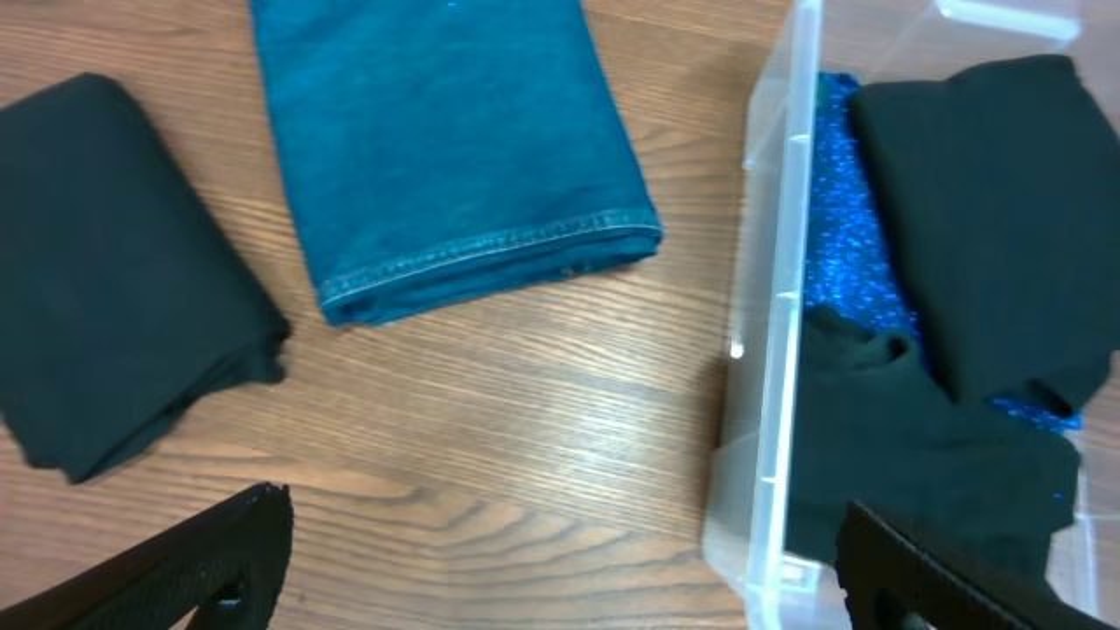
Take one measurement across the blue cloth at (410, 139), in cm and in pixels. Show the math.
True size ≈ 21.1 cm
Endpoints: (283, 170), (609, 91)
Size in the image = √((609 − 283)² + (170 − 91)²) = 335 px
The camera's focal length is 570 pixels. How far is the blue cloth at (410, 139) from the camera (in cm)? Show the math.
Depth = focal length × true size / size in the image = 570 × 21.1 / 335 = 35.9 cm
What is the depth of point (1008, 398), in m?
0.34
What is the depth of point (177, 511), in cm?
33.9
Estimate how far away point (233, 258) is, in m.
0.35
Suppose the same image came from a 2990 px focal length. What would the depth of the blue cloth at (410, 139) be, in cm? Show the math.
Depth = focal length × true size / size in the image = 2990 × 21.1 / 335 = 188.3 cm
